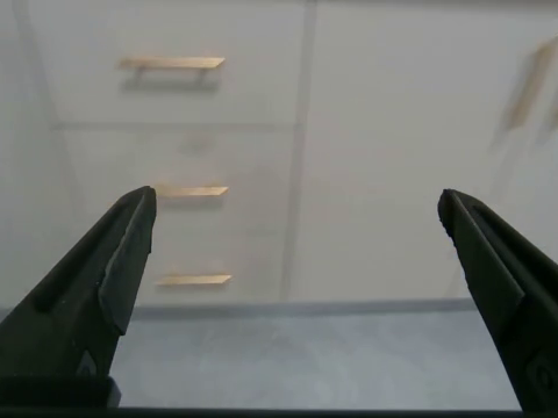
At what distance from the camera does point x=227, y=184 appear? Maybe 69 centimetres.
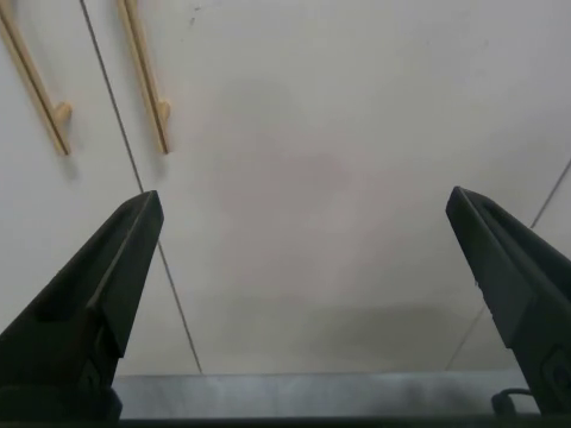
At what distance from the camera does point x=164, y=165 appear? Maybe 33 centimetres.
